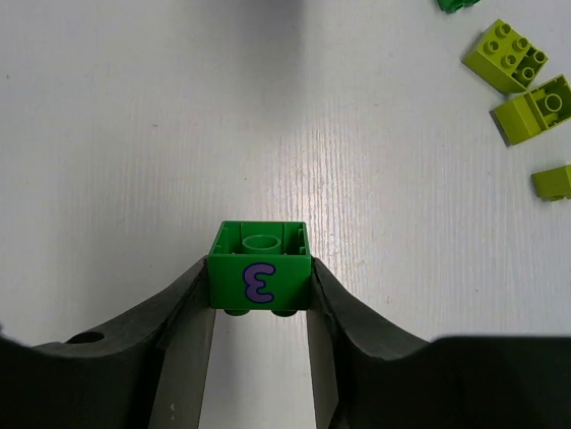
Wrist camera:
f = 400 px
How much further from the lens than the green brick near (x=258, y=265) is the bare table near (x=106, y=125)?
5.8 inches

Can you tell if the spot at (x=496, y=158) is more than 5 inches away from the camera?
Yes

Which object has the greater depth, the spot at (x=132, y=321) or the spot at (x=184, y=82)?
The spot at (x=184, y=82)

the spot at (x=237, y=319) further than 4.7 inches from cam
Yes

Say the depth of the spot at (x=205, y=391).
10.3 inches

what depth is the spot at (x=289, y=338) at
10.7 inches

